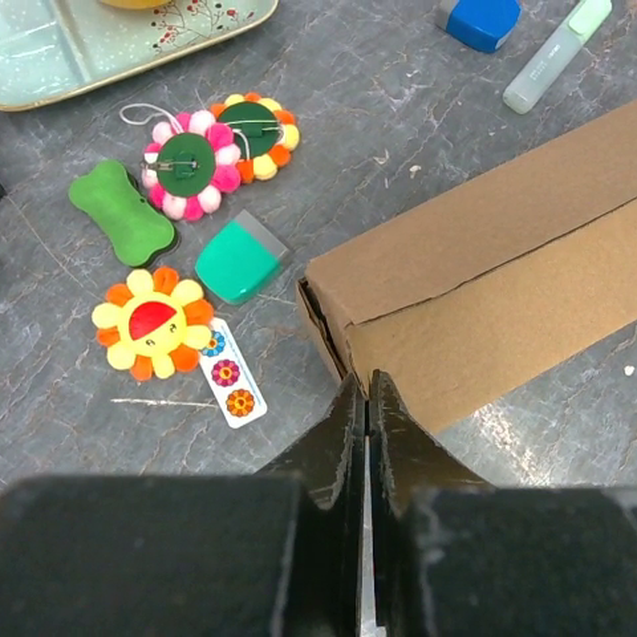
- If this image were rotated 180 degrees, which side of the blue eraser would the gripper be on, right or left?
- right
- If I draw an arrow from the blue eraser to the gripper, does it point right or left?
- left
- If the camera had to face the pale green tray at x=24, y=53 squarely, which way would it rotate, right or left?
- left
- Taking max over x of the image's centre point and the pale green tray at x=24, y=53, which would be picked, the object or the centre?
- the centre
